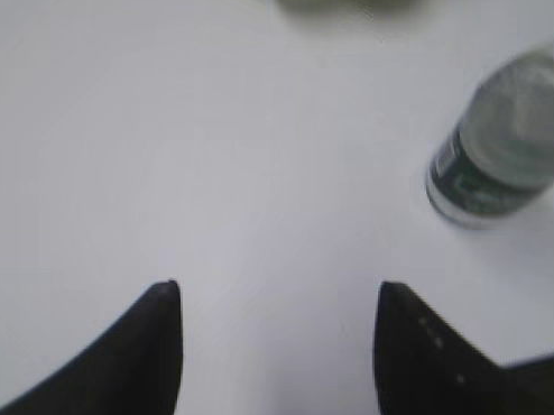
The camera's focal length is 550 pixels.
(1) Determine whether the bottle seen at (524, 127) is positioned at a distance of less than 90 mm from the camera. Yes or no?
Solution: No
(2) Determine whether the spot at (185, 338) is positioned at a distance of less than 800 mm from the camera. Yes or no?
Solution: Yes
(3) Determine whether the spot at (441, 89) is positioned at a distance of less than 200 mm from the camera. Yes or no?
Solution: No
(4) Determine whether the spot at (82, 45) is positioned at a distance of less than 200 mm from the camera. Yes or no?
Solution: No
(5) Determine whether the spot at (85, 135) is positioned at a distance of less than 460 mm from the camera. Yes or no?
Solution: Yes
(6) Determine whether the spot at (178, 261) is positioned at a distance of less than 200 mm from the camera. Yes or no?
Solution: No
